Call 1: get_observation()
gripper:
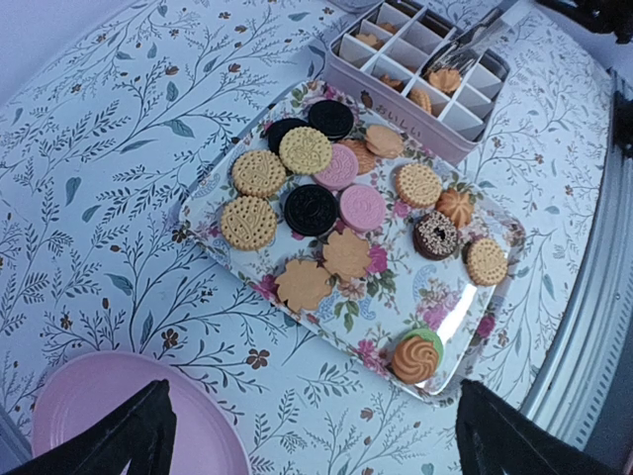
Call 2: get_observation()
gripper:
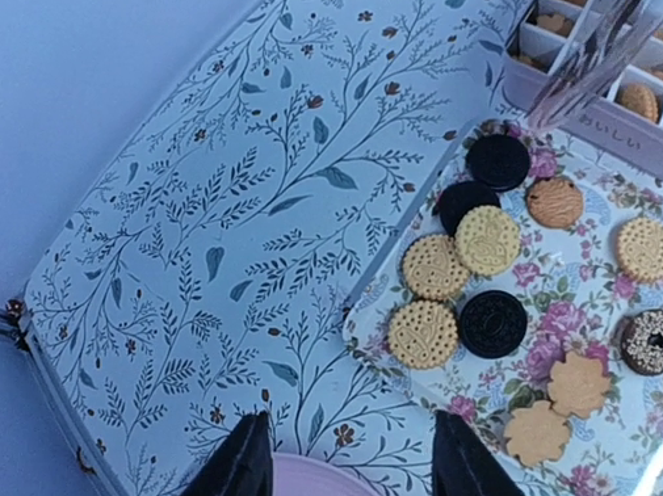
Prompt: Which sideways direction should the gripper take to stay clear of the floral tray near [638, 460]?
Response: left

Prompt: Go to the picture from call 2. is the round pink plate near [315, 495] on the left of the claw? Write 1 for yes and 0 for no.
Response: 1

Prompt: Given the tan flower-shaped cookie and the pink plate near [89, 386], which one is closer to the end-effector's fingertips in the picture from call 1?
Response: the tan flower-shaped cookie

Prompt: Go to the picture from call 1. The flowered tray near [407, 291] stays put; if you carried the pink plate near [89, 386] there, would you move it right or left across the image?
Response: right

